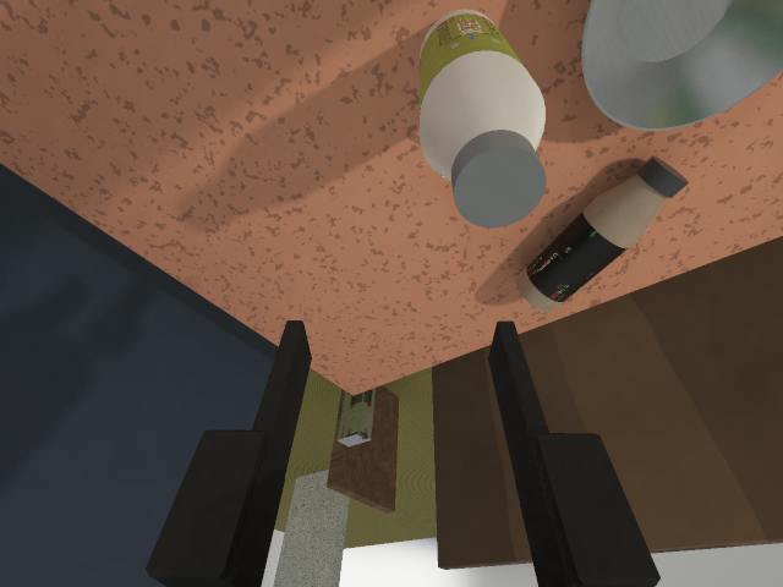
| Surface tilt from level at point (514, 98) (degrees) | 68 |
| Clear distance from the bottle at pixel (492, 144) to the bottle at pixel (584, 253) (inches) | 4.6 |
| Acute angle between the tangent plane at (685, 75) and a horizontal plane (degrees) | 51 |
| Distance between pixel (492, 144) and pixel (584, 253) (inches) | 8.4 |
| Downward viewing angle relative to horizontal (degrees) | 45 |
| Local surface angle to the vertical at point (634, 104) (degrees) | 39 |
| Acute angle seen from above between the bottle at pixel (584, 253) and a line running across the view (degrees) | 64 |
